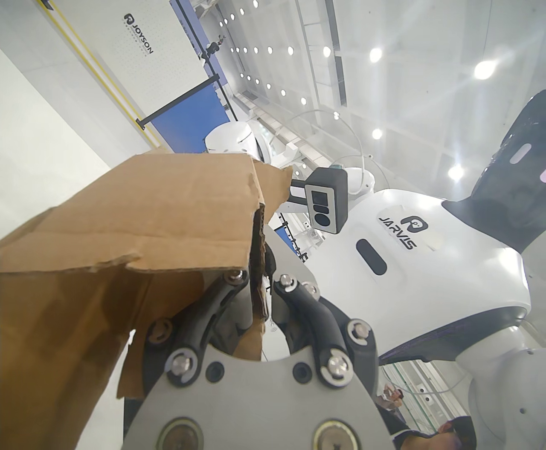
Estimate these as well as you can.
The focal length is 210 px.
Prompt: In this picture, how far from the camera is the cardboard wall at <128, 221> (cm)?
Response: It's 7.0 cm away.

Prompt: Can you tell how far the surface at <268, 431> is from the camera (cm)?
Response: It's about 4.6 cm away.

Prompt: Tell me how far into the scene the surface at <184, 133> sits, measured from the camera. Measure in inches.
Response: Close to 107.9 in.

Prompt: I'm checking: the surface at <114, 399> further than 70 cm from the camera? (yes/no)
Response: no

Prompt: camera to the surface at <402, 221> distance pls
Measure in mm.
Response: 309 mm, roughly.

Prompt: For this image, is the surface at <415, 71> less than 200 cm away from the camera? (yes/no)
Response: no

